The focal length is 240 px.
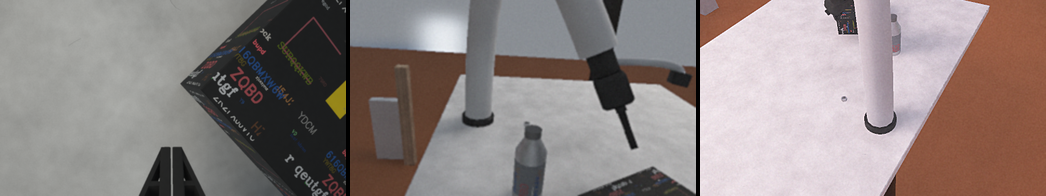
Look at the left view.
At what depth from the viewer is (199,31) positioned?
0.714 feet

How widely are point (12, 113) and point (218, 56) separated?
17.5 cm

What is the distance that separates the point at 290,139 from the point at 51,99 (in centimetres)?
18.9

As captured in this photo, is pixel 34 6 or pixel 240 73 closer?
pixel 240 73

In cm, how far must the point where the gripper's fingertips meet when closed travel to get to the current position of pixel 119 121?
9.6

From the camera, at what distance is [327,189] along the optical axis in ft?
0.57

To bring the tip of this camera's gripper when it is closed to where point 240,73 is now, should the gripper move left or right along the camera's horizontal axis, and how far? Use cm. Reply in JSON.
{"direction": "right", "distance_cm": 4.3}

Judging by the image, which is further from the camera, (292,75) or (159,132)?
(159,132)

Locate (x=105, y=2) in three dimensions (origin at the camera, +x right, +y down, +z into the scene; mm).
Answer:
(-56, -80, 203)

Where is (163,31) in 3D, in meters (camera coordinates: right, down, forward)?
(-0.008, -0.058, 0.213)

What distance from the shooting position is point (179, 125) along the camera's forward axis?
0.736 ft

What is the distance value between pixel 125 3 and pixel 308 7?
138 millimetres

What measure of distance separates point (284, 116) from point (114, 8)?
0.16m

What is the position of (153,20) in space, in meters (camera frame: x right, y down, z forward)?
(-0.018, -0.067, 0.211)

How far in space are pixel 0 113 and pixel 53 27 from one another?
0.08m

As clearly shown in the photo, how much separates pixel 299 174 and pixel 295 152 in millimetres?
16

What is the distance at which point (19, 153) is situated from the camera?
0.21 meters

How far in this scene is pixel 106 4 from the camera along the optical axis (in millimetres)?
204

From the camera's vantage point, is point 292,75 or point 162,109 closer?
point 292,75

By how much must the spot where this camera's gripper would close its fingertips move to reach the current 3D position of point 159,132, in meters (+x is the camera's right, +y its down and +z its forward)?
(-0.012, 0.000, 0.089)

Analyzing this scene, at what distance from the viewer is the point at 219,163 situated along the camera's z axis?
0.23 metres

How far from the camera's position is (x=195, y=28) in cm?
21.7

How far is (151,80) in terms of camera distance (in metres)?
0.22

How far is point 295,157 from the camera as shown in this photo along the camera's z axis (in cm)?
16.6
